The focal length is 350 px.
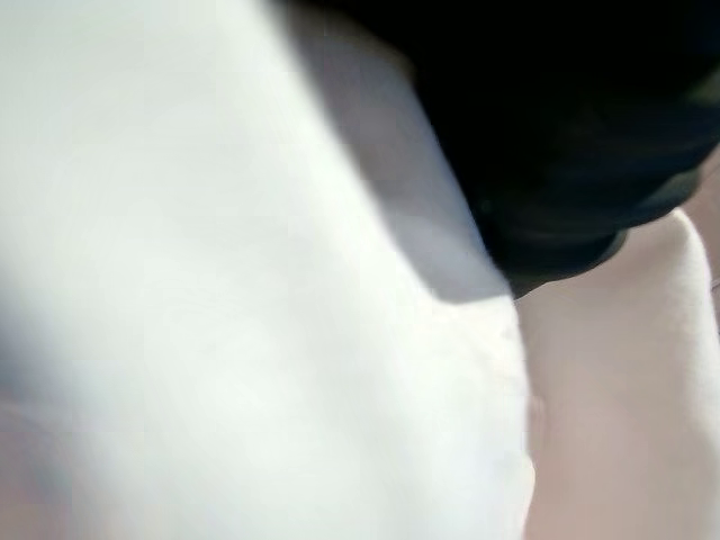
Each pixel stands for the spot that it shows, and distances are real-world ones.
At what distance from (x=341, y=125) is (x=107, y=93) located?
0.064 m

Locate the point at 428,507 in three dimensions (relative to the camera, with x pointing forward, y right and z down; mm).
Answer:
(91, 15, 56)

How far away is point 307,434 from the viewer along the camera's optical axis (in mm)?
69

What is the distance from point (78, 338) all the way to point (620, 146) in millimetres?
126

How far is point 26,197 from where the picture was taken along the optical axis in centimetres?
8.4

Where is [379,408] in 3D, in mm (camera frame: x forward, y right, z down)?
(78, 2, 26)

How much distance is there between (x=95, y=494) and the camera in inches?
3.87

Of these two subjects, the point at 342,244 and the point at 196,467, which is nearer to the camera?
the point at 342,244

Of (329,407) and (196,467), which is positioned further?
(196,467)

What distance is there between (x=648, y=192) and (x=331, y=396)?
71 mm

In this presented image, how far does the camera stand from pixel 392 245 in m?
0.077

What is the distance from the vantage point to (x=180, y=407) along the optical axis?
9.8cm

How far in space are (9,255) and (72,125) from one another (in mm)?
35

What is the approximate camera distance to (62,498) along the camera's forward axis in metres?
0.098

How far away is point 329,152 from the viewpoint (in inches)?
2.70

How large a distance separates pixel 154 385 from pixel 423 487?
0.078m

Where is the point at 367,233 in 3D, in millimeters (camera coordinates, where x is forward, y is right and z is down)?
(74, -1, -12)

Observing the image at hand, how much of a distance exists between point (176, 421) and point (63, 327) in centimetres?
3.8

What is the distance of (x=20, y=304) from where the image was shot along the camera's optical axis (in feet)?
0.284

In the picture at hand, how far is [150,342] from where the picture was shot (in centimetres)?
9.7
